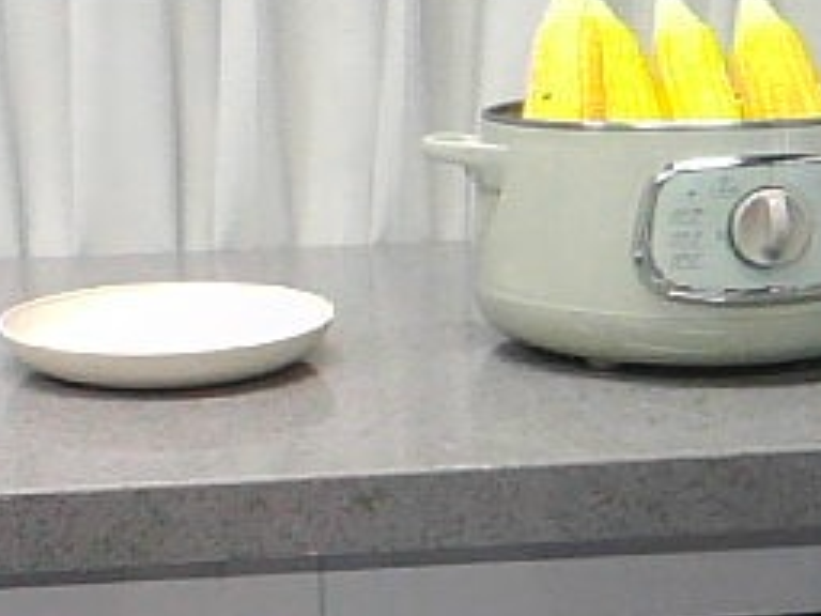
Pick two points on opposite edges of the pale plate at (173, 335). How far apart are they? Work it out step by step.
Actual span ≈ 18.5 cm
Opposite edges: (1, 335), (319, 335)
Span in pixels = 319 - 1 = 318 px
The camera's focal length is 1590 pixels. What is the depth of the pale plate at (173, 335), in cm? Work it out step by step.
Depth = focal length × actual span / span in pixels = 1590 × 18.5 / 318 = 92.5 cm
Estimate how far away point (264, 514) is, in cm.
72.2
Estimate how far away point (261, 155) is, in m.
1.340
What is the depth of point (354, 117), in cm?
133.6
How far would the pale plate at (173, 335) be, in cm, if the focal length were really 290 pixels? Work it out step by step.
Depth = focal length × actual span / span in pixels = 290 × 18.5 / 318 = 16.9 cm
